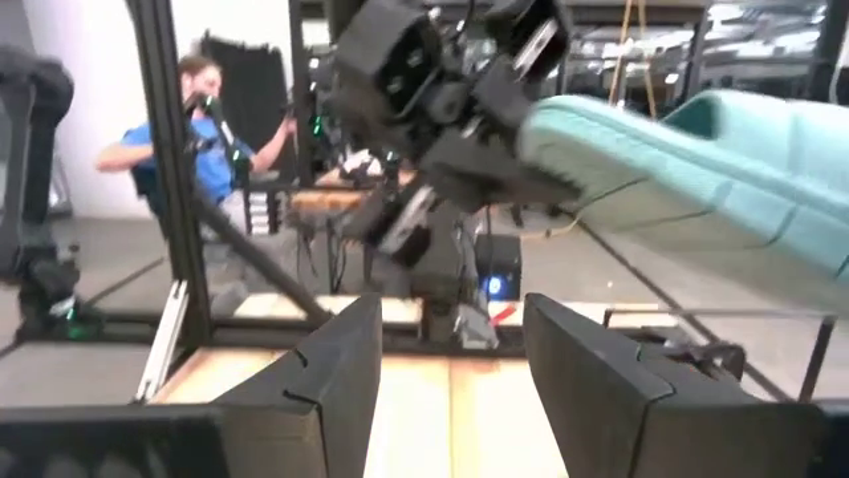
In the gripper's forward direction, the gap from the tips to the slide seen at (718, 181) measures 47 mm.
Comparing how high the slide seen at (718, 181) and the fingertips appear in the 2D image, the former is higher.
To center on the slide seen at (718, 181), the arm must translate right.
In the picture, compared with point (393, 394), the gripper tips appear higher.
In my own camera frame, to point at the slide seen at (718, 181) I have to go up.
